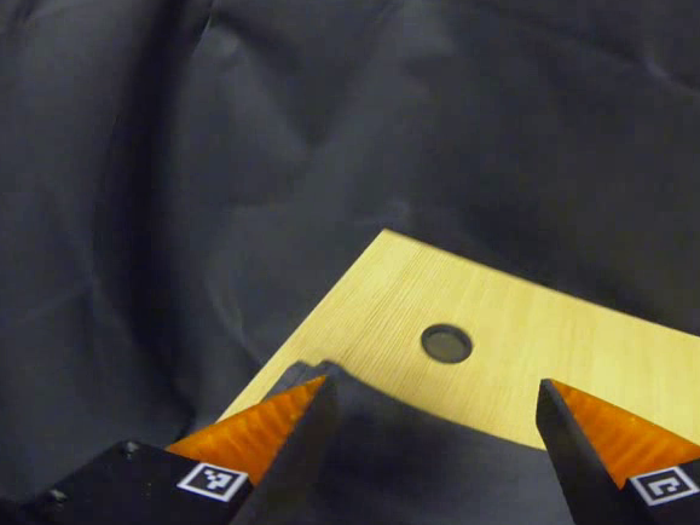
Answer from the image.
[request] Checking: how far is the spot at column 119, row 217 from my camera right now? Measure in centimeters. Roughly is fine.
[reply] 50
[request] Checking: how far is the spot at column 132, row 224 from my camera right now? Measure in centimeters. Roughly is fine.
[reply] 52
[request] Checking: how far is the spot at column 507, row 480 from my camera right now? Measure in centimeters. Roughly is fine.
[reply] 25
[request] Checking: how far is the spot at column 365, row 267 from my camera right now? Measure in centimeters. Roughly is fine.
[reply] 44
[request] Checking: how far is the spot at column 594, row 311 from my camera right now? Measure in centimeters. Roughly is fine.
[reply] 39
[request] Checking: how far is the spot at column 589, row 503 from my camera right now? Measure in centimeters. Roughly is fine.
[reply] 7
